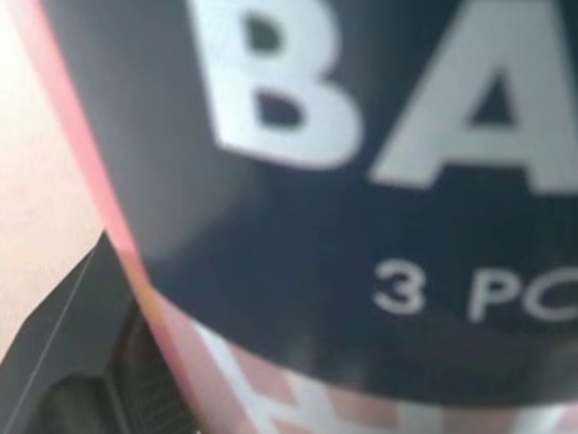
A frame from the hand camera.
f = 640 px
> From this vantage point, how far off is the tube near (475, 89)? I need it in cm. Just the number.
5.1
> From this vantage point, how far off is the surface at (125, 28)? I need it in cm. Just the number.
6.1
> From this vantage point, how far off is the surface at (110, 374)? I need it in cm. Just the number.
6.6
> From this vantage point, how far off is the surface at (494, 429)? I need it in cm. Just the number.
7.4
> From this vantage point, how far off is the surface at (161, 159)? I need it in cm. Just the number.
6.9
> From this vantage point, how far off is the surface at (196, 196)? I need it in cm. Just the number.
6.9
